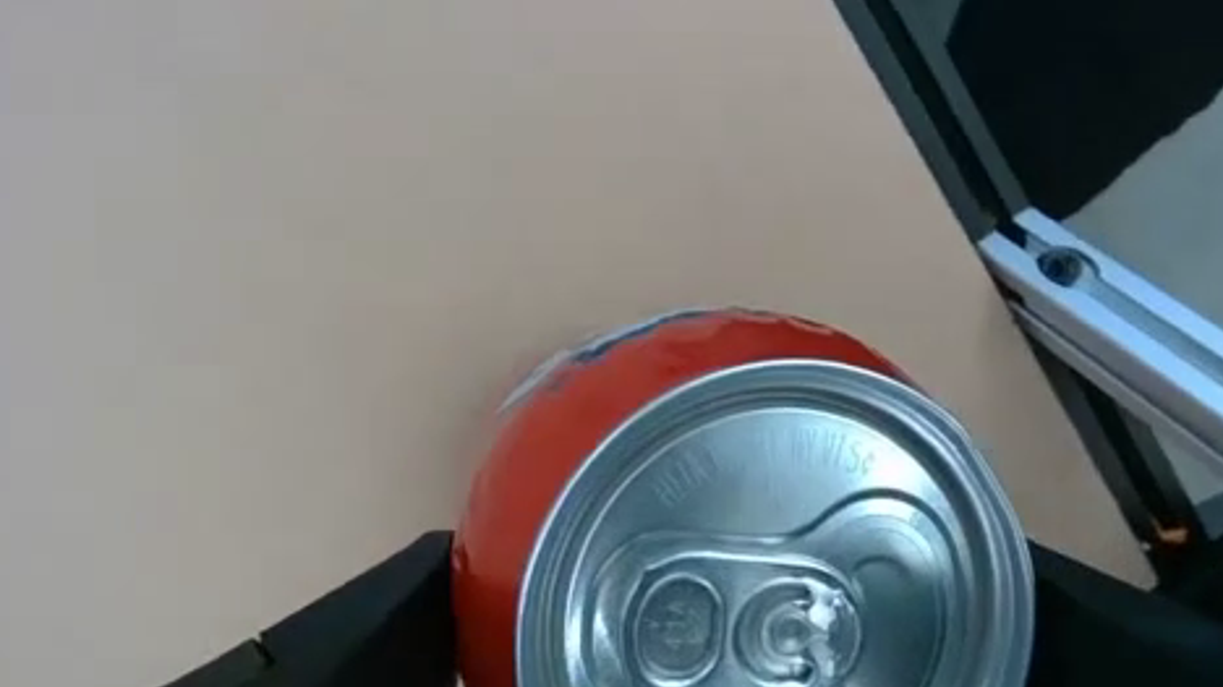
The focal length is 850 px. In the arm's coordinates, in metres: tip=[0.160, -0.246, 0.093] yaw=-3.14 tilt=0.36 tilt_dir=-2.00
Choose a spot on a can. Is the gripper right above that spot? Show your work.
Can: at (746, 565)
Spot straight below the gripper: (724, 573)
Offset right in the image ≈ -0.004 m
Offset up in the image ≈ 0.006 m
Image right, in the arm's axes = (cos(yaw), sin(yaw)) = (cos(-3.14), sin(-3.14)) = (-1.000, -0.002)
Image up, in the arm's axes = (-sin(yaw), cos(yaw)) = (0.002, -1.000)
Move = offset right × image right + offset up × image up = -0.004 × (-1.000, -0.002) + 0.006 × (0.002, -1.000) = (0.004, -0.006) m
Goal = tip + move = (0.160, -0.246) + (0.004, -0.006) = (0.164, -0.252) m
Distance to move = √(0.004² + (-0.006)²) = 0.007 m
Lined up (within 0.02 m)? 0.007 < 0.02, so yes
